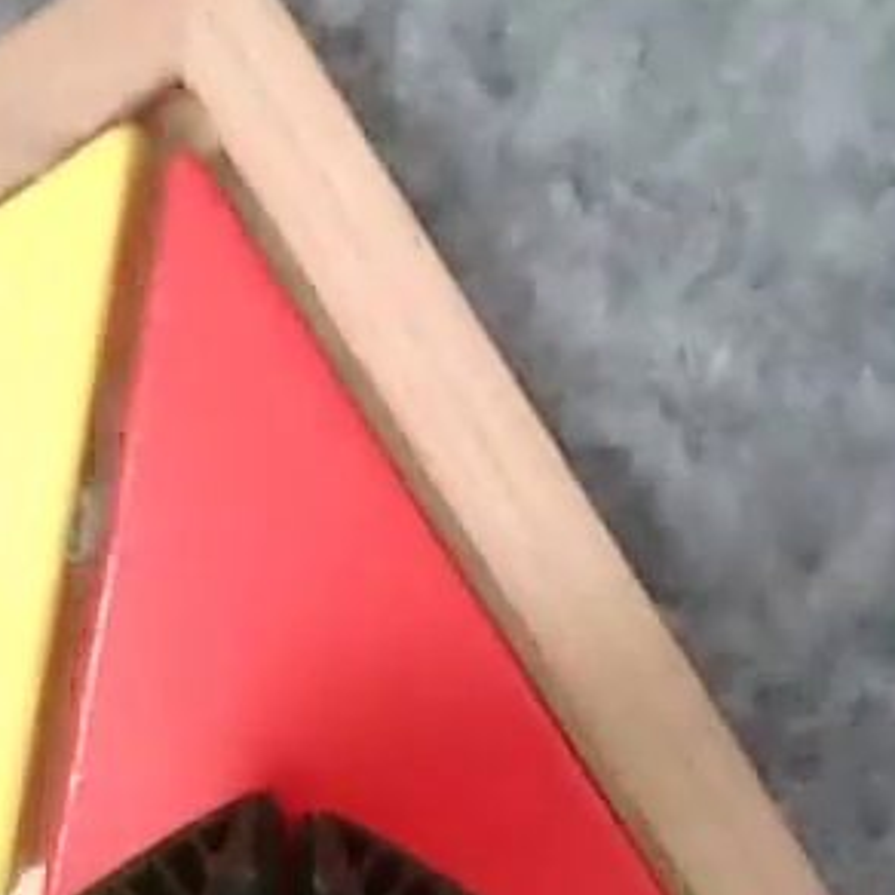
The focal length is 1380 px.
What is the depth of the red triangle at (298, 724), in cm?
12.8
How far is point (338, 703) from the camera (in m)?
0.124
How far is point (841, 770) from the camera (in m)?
0.128
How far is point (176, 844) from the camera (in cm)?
11.5
